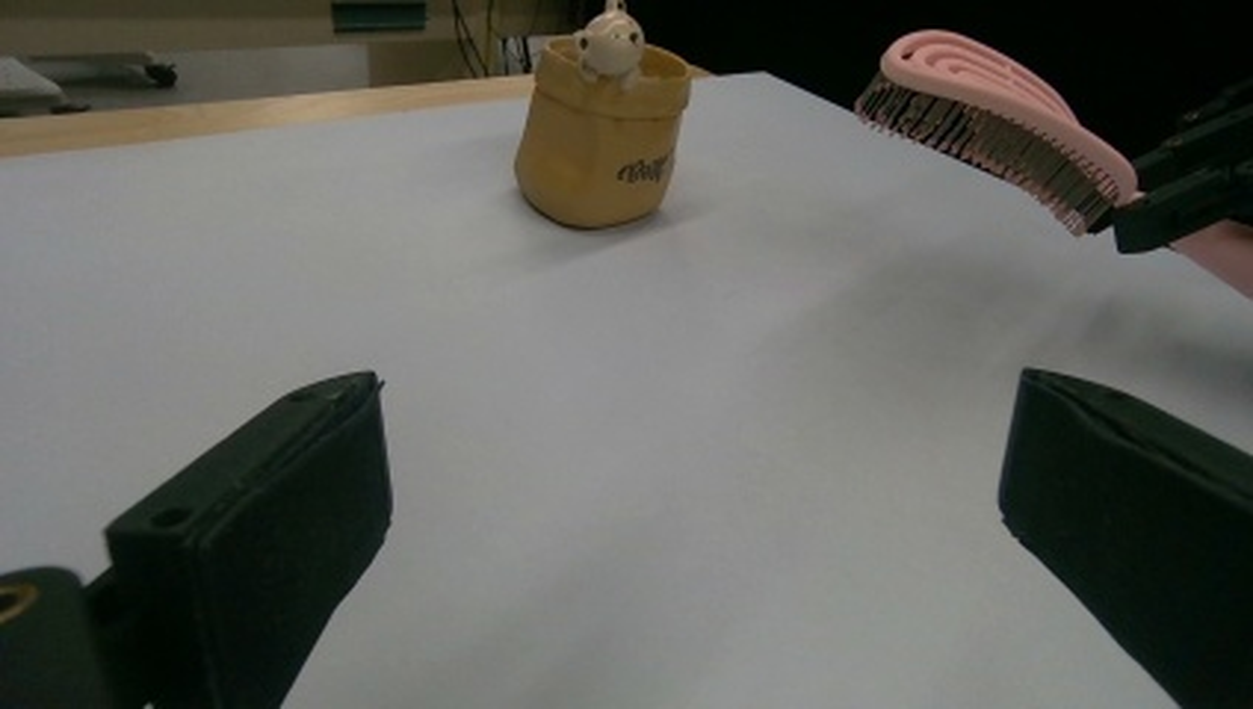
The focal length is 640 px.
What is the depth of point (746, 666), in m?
0.170
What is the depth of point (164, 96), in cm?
170.0
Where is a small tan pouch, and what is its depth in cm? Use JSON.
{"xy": [601, 131], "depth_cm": 30.0}
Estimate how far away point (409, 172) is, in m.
0.349
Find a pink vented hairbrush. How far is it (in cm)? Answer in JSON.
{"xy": [991, 125], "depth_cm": 25.7}
